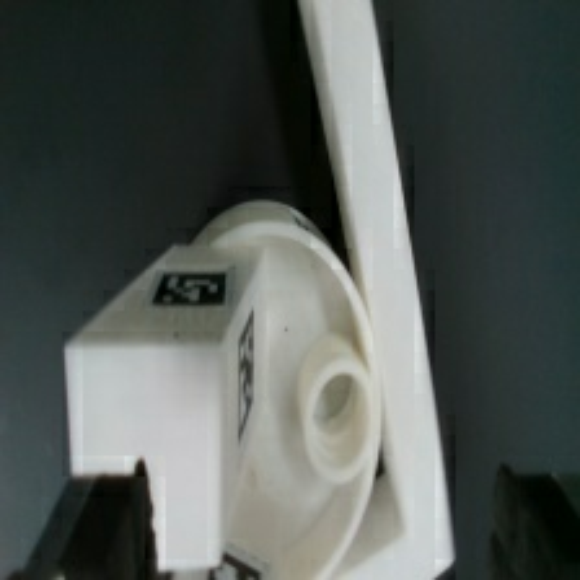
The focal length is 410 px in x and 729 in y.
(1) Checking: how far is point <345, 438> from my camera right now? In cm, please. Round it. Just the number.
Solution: 19
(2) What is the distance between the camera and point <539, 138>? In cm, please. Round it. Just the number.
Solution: 20
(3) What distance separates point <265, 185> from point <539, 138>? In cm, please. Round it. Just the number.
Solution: 13
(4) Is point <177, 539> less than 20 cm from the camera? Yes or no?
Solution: Yes.
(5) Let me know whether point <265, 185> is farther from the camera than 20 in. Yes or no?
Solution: No.
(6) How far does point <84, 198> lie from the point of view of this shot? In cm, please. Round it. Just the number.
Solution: 18
